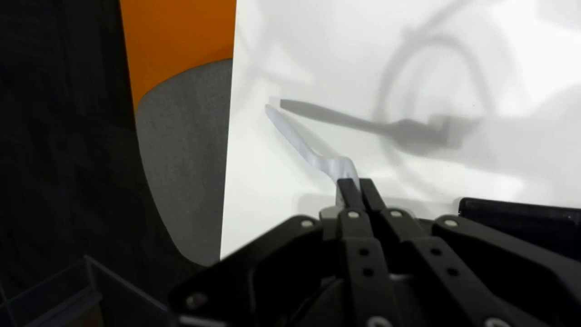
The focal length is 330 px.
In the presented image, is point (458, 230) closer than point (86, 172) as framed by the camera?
Yes

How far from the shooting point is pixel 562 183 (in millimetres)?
217

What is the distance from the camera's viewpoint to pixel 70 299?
2516mm

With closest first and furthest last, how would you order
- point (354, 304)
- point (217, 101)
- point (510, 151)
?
point (354, 304), point (510, 151), point (217, 101)

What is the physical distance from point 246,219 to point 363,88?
0.195m

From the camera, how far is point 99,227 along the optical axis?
2.243 meters

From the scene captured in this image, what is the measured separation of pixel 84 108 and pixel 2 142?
121.4 centimetres

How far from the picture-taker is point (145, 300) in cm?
224.2

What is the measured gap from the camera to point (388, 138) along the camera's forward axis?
10.29 inches

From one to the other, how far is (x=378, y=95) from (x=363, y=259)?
0.183m

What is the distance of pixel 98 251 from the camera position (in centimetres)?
237.0

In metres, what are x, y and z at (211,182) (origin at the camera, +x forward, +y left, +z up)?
(0.786, 0.193, -0.041)

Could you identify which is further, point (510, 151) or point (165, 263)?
point (165, 263)

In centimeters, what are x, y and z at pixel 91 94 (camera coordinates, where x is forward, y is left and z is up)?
(177.8, 107.8, 37.8)

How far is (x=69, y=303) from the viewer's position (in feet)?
8.181

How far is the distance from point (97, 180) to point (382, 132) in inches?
86.22

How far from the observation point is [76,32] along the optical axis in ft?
5.461

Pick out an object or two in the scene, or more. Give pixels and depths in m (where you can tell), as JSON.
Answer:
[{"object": "white table", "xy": [263, 200], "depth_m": 0.347}, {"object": "fork", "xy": [297, 141]}]
